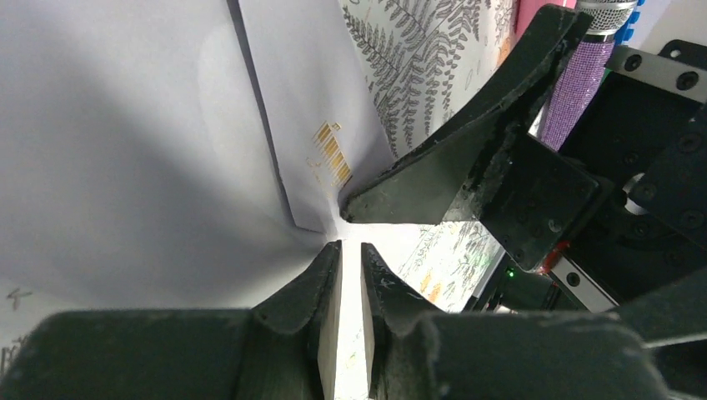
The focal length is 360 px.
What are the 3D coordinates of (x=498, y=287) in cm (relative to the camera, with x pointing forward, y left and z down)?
(48.8, -19.7, 11.5)

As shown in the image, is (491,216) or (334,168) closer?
(334,168)

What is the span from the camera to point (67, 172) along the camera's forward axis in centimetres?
7.4

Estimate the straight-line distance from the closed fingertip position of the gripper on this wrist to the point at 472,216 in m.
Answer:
0.069

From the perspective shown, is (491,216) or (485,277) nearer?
(491,216)

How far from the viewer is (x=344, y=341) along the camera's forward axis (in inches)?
7.95

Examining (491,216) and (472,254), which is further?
(472,254)

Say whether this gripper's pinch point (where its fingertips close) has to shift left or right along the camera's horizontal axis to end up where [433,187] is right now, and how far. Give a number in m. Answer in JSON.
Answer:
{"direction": "right", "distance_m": 0.036}

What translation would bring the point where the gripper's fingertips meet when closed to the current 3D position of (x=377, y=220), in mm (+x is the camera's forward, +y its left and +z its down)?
(9, -12, -11)

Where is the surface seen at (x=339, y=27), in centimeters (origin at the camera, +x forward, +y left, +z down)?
(12.0, 0.5, -5.9)

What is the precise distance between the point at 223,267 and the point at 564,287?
140 mm

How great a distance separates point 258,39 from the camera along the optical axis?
0.321ft

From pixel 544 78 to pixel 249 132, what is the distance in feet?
0.381

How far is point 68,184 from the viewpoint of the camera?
0.245 feet

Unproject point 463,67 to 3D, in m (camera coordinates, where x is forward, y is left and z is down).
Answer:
(0.204, -0.062, -0.078)

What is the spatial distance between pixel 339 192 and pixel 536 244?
0.089 metres

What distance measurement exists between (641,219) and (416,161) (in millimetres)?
87

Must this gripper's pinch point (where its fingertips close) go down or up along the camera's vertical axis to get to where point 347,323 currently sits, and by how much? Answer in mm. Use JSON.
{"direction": "down", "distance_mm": 47}

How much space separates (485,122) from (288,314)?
0.111m

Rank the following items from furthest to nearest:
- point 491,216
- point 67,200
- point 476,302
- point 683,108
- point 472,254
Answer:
point 476,302 > point 472,254 > point 491,216 > point 683,108 > point 67,200

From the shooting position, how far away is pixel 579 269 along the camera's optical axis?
14.7 centimetres

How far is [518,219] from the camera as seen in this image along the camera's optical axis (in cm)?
16.4

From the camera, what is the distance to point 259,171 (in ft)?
0.374

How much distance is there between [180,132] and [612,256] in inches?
6.45

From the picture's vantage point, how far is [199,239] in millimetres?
105

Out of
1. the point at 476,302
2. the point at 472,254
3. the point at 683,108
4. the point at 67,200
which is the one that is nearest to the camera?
the point at 67,200

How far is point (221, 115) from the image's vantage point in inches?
3.82
